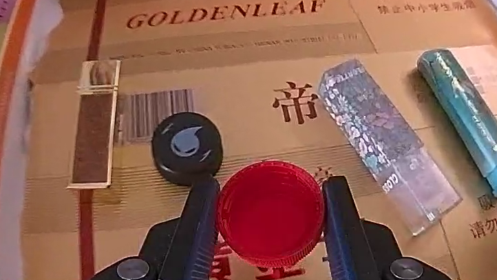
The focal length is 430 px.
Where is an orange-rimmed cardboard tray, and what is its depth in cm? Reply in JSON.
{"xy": [7, 88], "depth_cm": 16.7}
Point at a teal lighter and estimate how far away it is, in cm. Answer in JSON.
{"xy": [472, 120], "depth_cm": 19.0}
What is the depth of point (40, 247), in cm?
14.6
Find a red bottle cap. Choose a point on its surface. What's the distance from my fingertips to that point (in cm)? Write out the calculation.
Where the fingertips would meet: at (273, 188), depth ~ 13.1 cm
Red bottle cap: at (270, 211), depth ~ 12.0 cm
Forward = object depth - fingertip depth = 12.0 - 13.1 = -1.1 cm
Right of the fingertips ~ -0.1 cm
Down from the fingertips ~ 0.4 cm
Straight-line distance = sqrt(forward**2 + right**2 + down**2) = sqrt((-1.1)**2 + (-0.1)**2 + 0.4**2) = 1.2 cm
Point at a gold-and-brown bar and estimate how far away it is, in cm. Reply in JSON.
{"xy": [96, 122], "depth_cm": 16.3}
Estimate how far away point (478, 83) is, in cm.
22.1
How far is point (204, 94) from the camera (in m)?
0.199
